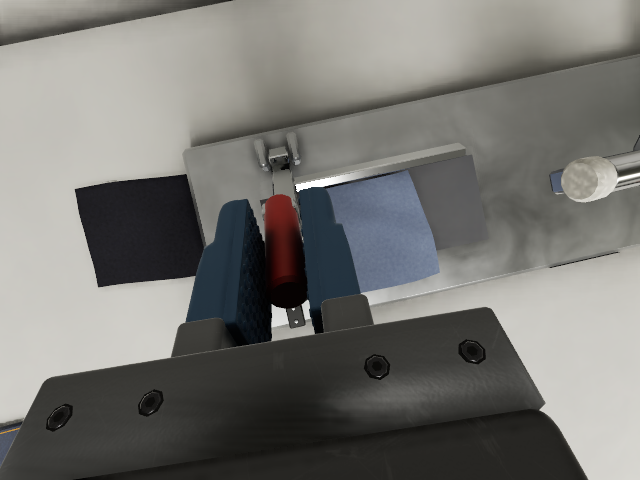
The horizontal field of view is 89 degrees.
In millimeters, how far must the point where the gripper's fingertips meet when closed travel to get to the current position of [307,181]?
114

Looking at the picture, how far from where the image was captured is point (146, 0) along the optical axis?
32.1 cm

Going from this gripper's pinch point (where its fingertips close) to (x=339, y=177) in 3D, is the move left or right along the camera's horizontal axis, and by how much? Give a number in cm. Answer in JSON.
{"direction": "right", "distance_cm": 2.9}

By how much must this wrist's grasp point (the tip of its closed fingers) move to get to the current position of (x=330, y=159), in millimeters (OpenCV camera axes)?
(24, -70, 165)

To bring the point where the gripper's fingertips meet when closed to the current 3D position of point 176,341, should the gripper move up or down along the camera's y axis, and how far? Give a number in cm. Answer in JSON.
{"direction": "down", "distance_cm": 2.8}

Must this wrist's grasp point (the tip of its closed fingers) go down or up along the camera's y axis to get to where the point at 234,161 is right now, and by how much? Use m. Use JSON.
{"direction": "up", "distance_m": 0.067}

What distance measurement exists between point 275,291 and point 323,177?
14.9 cm

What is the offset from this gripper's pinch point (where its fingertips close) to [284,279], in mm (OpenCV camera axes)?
(3, 16, -28)

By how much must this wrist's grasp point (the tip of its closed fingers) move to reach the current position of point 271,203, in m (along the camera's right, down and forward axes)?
(-0.007, -0.013, 0.013)

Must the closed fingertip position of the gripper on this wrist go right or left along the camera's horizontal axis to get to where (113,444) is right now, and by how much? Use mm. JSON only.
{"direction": "left", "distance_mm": 22}

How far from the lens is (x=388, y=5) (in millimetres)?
323

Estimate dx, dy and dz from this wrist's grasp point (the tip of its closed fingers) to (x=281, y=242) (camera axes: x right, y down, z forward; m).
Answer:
(0.001, 0.005, -0.013)

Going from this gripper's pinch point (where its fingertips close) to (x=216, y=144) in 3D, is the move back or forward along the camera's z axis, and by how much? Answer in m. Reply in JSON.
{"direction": "forward", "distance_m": 0.162}

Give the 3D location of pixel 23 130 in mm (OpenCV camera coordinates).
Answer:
(-286, -106, 314)

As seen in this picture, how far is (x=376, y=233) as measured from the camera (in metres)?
0.30

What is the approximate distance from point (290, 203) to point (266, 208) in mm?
11

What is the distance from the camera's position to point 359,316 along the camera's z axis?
75mm

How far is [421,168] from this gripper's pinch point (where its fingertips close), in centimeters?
20.9

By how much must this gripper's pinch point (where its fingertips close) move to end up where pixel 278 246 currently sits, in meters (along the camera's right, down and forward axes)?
(0.000, 0.006, -0.015)
